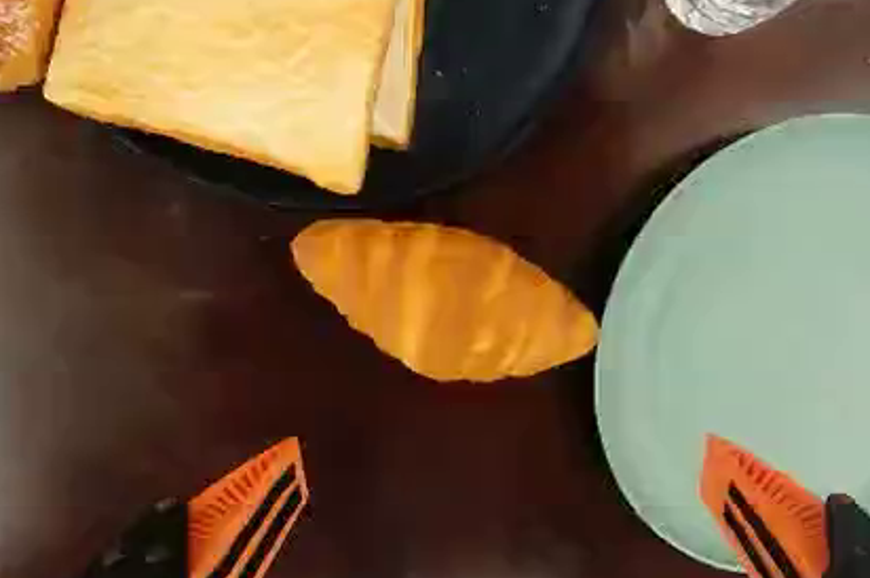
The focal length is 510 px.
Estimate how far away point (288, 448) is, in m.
0.169
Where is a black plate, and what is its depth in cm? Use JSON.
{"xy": [550, 30], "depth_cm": 22.4}
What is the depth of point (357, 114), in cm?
19.1
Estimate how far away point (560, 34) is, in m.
0.223
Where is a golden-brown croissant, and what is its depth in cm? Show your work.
Pixel: (448, 302)
Edges: (326, 219), (549, 368)
Size in pixels = sqrt((549 - 326)^2 + (368 - 219)^2) = 268 px
True size ≈ 11.7 cm
Distance = focal length * true size / size in pixels = 510 * 11.7 / 268 = 22.3 cm
